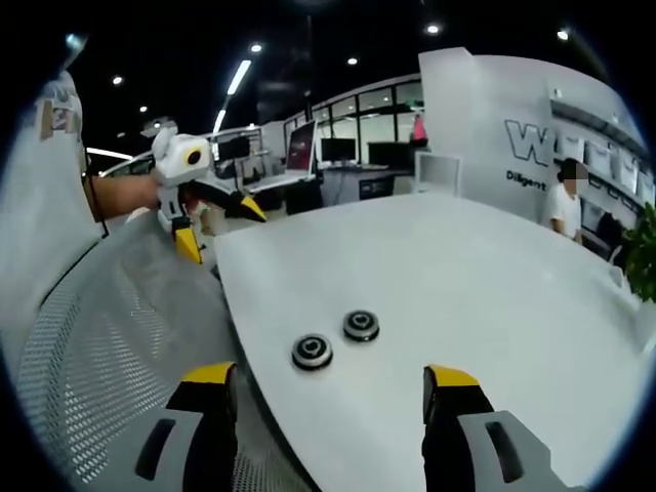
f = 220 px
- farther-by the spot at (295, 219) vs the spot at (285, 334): 0.411 m
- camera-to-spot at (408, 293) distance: 0.321 m
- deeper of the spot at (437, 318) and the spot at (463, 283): The spot at (463, 283)
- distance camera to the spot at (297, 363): 0.207 m
